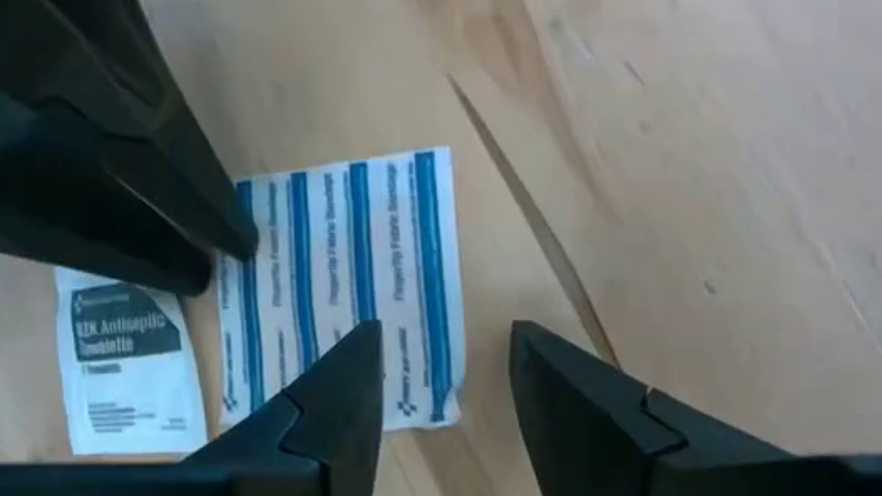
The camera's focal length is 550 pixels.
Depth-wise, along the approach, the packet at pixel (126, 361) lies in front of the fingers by 3.2 centimetres.
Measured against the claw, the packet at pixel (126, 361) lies left.
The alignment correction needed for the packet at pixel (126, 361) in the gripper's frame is 8.7 centimetres to the left and 2.2 centimetres down.
